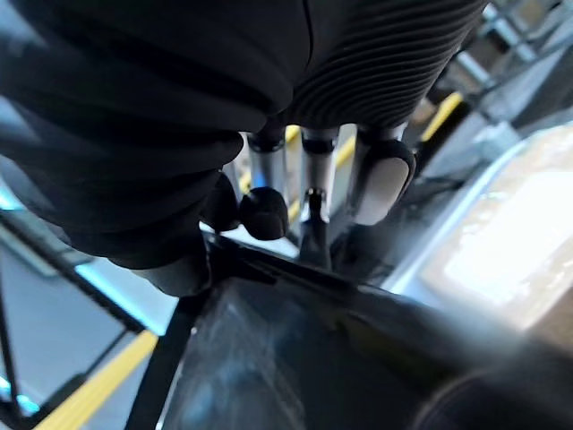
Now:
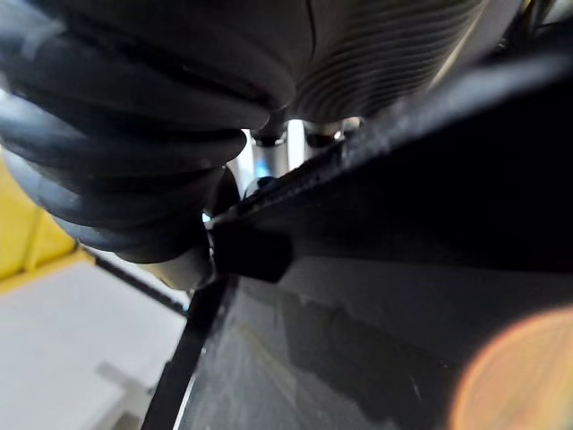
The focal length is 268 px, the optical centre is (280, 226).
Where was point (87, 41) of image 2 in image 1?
on the gripper
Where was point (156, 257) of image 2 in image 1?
on the gripper
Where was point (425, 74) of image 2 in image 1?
on the gripper
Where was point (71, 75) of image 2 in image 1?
on the gripper
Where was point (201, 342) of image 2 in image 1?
on the gripper
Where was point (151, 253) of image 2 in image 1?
on the gripper
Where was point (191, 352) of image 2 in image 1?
on the gripper
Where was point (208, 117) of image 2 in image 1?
on the gripper
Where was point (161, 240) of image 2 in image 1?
on the gripper
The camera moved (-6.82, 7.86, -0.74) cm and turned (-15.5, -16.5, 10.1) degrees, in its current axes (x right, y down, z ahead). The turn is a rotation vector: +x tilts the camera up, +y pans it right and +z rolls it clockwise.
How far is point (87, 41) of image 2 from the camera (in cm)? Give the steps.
Match in image 1: it moves with the camera, so can't triangulate
Depth ≈ 3.3 cm
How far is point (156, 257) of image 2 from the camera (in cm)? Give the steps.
Match in image 1: it moves with the camera, so can't triangulate
Depth ≈ 7.4 cm
